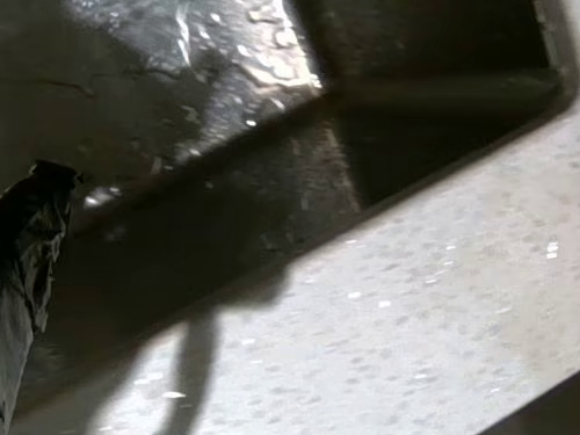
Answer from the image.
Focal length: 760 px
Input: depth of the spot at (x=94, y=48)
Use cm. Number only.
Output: 44.1
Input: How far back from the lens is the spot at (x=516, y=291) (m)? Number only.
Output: 0.314
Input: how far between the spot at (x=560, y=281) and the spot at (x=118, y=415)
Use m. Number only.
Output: 0.191
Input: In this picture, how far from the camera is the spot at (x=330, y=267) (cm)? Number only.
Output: 27.9
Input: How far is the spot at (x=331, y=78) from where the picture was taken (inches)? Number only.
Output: 18.6
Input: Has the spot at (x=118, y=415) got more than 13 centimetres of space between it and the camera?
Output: yes
